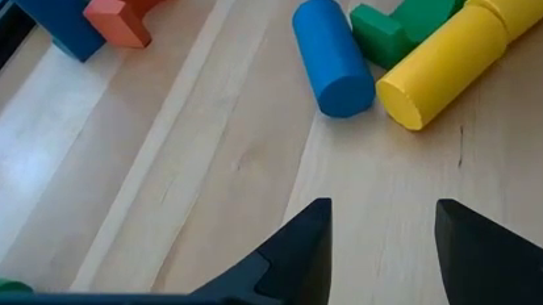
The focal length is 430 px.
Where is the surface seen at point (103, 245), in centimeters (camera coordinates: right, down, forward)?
(-8.0, 4.5, 22.0)

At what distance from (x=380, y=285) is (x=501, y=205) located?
0.197ft

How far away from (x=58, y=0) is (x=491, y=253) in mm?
285

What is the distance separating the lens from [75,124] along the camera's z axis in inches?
10.74

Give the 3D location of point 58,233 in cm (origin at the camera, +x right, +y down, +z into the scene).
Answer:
(-10.6, 4.1, 23.3)

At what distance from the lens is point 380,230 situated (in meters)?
0.177

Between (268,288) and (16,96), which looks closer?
(268,288)

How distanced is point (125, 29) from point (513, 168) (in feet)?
0.776

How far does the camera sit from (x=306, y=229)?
0.085 m

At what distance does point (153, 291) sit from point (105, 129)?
0.350ft

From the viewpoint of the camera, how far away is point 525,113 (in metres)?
0.181

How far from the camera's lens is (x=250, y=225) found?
0.199 metres

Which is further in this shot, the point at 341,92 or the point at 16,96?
the point at 16,96

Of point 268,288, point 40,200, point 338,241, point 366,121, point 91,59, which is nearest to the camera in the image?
point 268,288

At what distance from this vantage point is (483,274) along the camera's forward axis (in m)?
0.072

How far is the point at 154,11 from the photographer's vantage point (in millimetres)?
309

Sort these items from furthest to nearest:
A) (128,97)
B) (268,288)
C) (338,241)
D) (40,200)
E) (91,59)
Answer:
(91,59), (128,97), (40,200), (338,241), (268,288)

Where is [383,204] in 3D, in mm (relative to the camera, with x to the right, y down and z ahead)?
(49, 23, 182)

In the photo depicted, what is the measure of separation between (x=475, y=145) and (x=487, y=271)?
125mm

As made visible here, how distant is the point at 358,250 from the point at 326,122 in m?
0.068

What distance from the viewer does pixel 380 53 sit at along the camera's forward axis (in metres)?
0.213

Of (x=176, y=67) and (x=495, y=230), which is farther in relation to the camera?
(x=176, y=67)

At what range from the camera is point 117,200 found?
23.2cm
